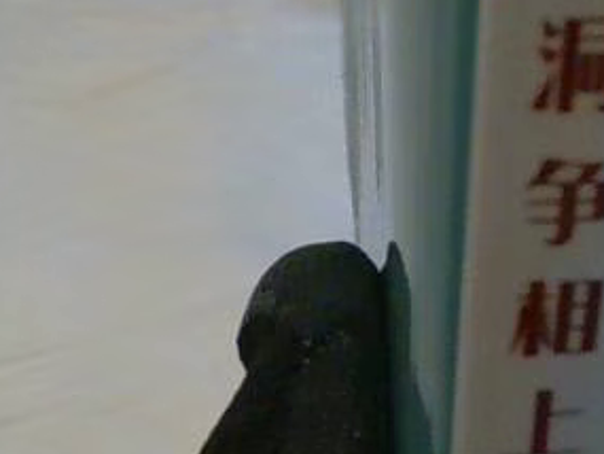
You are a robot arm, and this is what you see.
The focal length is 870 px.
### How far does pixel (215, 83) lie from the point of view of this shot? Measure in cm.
around 51.9 centimetres

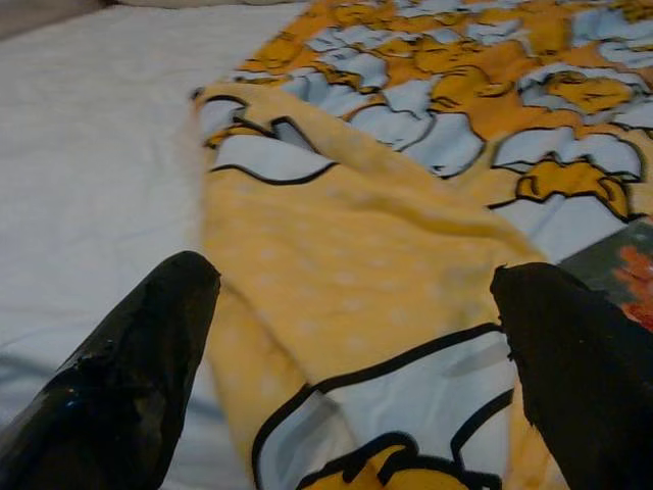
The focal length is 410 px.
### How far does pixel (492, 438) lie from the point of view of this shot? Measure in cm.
around 20.2 centimetres

